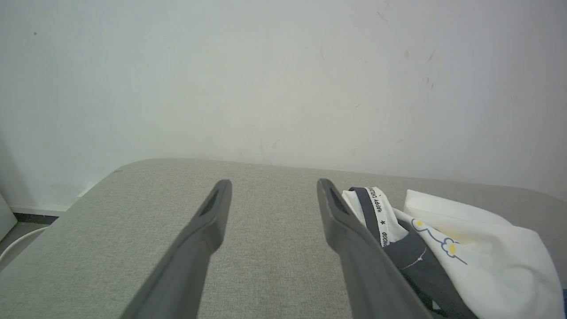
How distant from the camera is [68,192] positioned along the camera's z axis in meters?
0.640

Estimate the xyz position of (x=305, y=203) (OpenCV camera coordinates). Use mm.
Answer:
(37, 75, 338)

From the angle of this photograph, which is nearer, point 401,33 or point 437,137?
point 401,33

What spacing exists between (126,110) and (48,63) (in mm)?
189

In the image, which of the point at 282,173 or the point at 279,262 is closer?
the point at 279,262

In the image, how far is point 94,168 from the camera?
604mm

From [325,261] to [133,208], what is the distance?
0.267m

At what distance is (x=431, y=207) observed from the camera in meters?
0.254

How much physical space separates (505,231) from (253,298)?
24.4 centimetres

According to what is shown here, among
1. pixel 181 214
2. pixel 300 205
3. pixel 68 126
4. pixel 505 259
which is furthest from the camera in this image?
pixel 68 126

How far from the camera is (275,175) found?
41.2 cm

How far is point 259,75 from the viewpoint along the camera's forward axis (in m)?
0.509

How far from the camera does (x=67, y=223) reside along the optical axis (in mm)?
272

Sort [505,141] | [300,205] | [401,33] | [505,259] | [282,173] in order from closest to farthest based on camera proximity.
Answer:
[505,259], [300,205], [282,173], [401,33], [505,141]

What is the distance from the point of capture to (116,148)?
0.579m

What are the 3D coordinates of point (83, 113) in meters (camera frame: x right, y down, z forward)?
(-0.496, -0.106, 0.528)

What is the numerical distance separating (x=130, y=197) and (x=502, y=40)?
84.6cm

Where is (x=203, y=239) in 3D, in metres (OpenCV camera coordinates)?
(-0.027, 0.029, 0.074)

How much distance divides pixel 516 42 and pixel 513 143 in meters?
0.309

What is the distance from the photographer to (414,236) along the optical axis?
20.7 centimetres

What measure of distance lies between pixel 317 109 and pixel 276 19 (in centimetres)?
22.2

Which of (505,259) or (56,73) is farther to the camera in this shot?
(56,73)

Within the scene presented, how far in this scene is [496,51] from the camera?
49.8 cm
